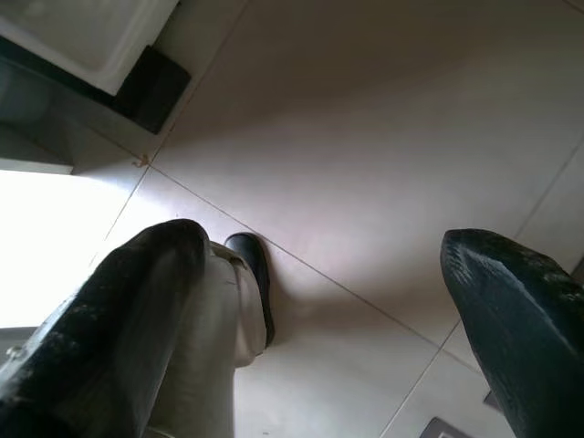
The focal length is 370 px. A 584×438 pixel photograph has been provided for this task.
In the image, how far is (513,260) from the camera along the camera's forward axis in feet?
0.236

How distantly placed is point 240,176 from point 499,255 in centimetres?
57.3

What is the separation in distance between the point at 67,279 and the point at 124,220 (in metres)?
0.152

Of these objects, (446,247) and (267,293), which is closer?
(446,247)

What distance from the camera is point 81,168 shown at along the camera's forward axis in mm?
639

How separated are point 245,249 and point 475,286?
1.804 ft

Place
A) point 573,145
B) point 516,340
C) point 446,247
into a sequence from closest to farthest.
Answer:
point 516,340 < point 446,247 < point 573,145

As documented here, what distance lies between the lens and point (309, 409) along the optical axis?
645 mm

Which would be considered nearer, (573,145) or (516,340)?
(516,340)

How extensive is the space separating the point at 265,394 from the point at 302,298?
0.180 metres

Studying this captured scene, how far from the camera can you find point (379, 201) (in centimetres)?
60.8

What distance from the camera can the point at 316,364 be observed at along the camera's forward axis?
63.7cm

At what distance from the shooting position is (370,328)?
0.622 metres

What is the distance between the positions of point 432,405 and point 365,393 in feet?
0.380

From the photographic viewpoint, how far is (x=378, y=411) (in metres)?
0.635

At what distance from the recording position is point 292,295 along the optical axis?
0.627 metres

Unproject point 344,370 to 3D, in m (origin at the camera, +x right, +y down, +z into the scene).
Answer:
(0.090, 0.266, 0.629)

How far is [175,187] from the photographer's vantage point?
0.644 meters

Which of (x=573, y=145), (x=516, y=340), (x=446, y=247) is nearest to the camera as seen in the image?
(x=516, y=340)

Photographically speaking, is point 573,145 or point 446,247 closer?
point 446,247

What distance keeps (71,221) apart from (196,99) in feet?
1.014

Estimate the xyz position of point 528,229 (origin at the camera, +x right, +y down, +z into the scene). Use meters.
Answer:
(0.394, 0.023, 0.610)

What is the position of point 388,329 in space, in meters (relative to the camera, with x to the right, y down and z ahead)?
(0.162, 0.193, 0.621)
